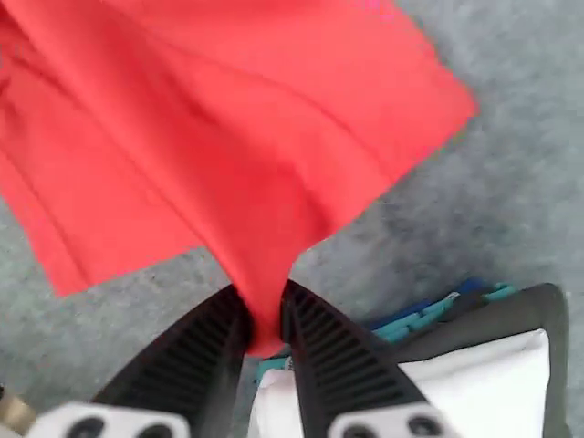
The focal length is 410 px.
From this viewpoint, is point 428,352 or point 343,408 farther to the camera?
point 428,352

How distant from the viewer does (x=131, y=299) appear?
244mm

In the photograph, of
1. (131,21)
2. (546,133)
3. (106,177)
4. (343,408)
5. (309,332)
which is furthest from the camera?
(546,133)

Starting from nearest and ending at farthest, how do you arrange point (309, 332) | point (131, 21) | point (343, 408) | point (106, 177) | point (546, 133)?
1. point (343, 408)
2. point (309, 332)
3. point (131, 21)
4. point (106, 177)
5. point (546, 133)

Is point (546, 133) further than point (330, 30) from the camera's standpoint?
Yes

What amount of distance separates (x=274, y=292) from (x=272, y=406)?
0.10 meters

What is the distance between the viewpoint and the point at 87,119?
21.1cm

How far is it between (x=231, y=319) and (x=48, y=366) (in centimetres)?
20.2

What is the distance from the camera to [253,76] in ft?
0.67

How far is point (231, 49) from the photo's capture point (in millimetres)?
199

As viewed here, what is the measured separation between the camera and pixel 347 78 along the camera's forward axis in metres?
0.21

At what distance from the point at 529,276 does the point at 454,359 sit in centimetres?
10.5

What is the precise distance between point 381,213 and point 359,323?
2.98 inches

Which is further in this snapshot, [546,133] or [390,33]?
[546,133]

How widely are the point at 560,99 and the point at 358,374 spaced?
238 mm

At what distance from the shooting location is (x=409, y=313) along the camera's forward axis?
10.31 inches

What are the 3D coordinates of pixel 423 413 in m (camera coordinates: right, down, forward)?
(0.023, 0.036, 0.076)

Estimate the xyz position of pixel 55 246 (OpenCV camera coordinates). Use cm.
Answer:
(-13.5, 1.5, 22.8)

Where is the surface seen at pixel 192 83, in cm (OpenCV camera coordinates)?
(-5.2, -6.5, 19.7)

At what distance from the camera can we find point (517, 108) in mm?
245

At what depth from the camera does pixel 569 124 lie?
0.25 meters

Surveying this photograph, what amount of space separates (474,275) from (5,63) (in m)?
0.29

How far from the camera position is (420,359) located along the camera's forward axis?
0.22 m
